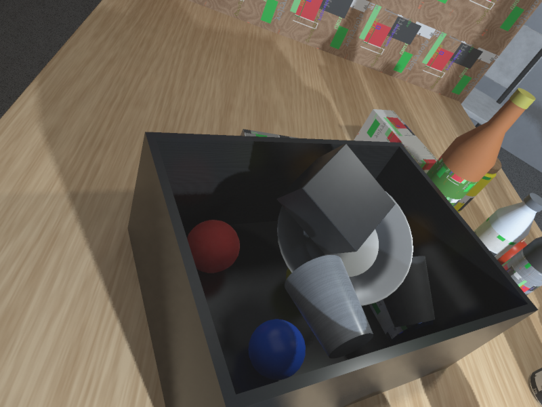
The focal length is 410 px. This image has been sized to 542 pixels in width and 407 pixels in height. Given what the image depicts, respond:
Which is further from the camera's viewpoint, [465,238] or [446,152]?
[446,152]

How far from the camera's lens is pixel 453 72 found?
4.326ft

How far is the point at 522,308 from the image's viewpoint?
1.539 feet

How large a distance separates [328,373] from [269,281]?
0.259m

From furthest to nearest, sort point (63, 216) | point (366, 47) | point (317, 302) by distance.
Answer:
point (366, 47), point (63, 216), point (317, 302)

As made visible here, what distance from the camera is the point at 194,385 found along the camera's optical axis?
339mm

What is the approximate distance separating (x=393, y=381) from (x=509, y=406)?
0.770ft

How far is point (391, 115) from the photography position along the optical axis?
888 millimetres

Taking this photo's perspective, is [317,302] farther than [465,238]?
No

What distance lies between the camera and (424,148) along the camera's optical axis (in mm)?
834

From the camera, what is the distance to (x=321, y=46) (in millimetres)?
1257

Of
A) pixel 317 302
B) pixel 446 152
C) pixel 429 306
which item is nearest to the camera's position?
pixel 317 302

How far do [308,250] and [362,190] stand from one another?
0.103m

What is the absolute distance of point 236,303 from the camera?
536 millimetres

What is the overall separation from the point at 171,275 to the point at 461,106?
1285mm

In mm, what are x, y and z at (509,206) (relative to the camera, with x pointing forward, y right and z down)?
(683, 401, 5)

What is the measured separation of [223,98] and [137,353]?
581mm

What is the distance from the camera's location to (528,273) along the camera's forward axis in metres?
0.646

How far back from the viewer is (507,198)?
40.38 inches

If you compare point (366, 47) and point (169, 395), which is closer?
point (169, 395)

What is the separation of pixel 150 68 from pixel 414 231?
24.46 inches

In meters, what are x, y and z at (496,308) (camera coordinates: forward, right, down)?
(0.513, 0.285, 0.133)

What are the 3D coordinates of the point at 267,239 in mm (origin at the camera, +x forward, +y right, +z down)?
(635, -5, 56)
